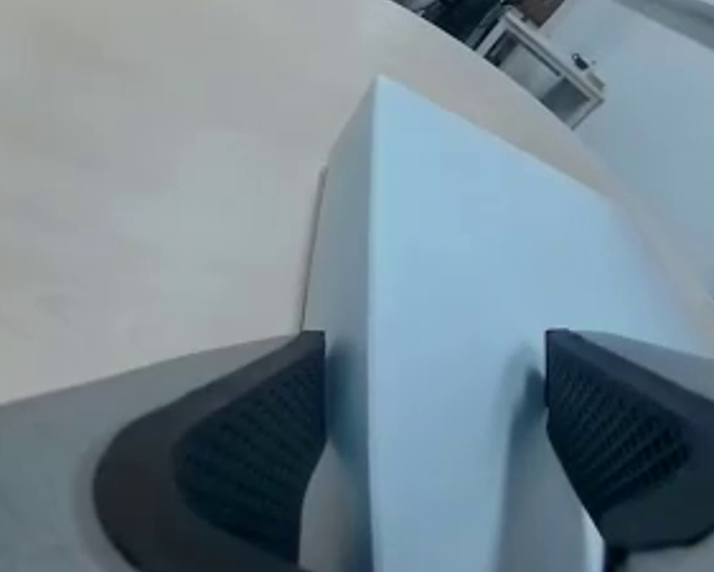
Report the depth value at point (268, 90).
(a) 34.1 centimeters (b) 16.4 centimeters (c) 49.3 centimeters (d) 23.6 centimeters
(d) 23.6 centimeters
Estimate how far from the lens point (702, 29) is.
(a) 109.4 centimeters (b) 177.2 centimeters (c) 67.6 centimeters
(a) 109.4 centimeters
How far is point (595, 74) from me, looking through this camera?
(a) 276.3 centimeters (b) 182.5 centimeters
(b) 182.5 centimeters
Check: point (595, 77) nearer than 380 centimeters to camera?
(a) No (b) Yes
(b) Yes
